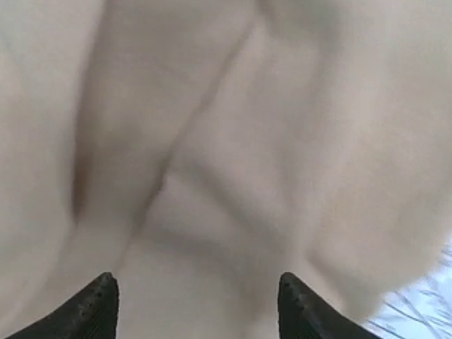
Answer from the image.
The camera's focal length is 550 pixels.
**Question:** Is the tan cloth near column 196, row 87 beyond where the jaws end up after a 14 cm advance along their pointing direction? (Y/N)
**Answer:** N

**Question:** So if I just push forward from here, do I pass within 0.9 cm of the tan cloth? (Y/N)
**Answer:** N

